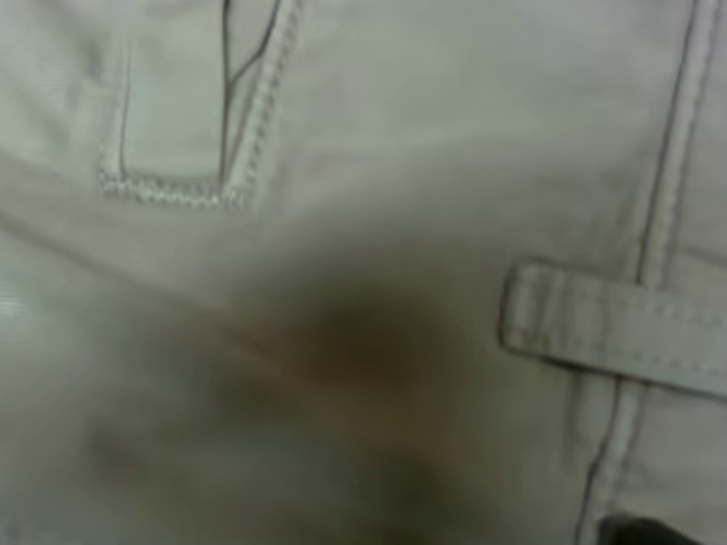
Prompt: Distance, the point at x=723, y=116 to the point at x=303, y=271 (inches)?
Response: 2.5 in.

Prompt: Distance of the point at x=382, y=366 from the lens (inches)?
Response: 4.2 in.

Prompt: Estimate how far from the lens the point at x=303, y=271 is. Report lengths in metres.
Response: 0.106 m.

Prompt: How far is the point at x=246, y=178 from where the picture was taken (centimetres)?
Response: 10.6 cm.

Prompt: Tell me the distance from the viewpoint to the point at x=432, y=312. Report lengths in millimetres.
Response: 108 mm.

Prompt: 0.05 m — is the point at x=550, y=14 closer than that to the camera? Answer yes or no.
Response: No.

